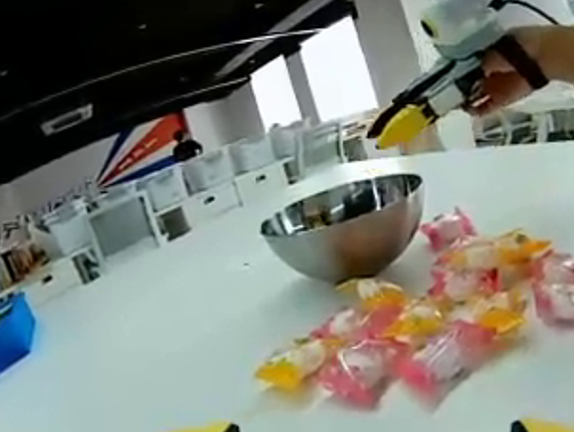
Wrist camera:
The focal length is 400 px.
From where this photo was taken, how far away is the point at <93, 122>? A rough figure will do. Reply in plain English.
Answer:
Around 6.2 metres.
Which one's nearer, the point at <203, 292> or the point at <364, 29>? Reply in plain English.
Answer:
The point at <203, 292>, I think.
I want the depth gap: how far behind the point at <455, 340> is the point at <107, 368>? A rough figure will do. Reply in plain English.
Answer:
Roughly 0.2 metres.
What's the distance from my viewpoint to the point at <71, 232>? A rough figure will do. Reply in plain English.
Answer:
Estimated at 2.1 metres.
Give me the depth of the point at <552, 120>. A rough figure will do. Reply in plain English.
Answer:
I'd estimate 2.2 metres.
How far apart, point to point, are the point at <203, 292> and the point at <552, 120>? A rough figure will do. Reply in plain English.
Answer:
Roughly 2.5 metres in a straight line.
